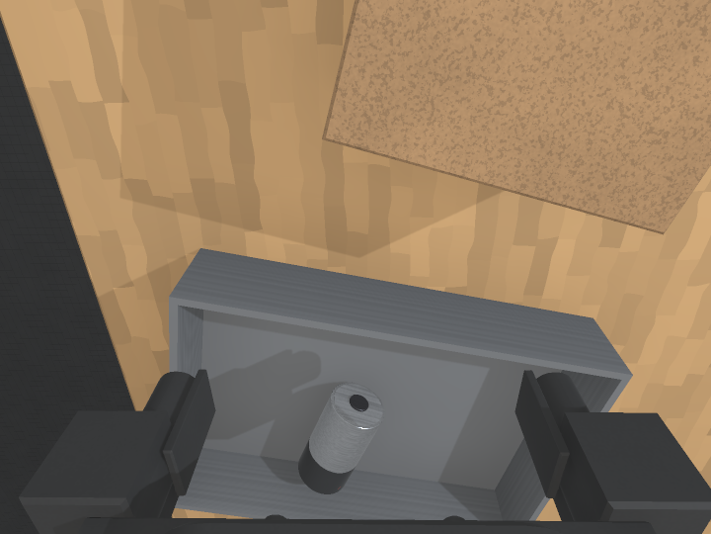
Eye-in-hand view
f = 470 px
<question>Under 2 metres from the camera, the point at column 41, row 284? Return a boolean.</question>
<answer>true</answer>
<question>What's farther from the viewpoint: the point at column 245, row 79 or the battery @ column 341, row 437?</question>
<answer>the battery @ column 341, row 437</answer>
<question>How much more depth does the tray @ column 424, row 393 have than the point at column 133, row 46?</question>
<answer>0.07 metres</answer>
<question>Which is nearest the camera out of the point at column 510, row 220 and the point at column 102, row 361?</question>
<answer>the point at column 510, row 220</answer>
<question>Range to the point at column 275, row 341?</question>
<answer>0.21 metres</answer>
<question>Find the distance between the battery @ column 341, row 437 and the tray @ column 424, row 393.</question>
<answer>0.05 metres</answer>
<question>How far does the point at column 208, row 115 lie from the point of view of this shot?</question>
<answer>0.16 metres</answer>
<question>If I drew a straight line from the point at column 510, row 220 to the point at column 133, row 46, how long would it be?</question>
<answer>0.15 metres</answer>
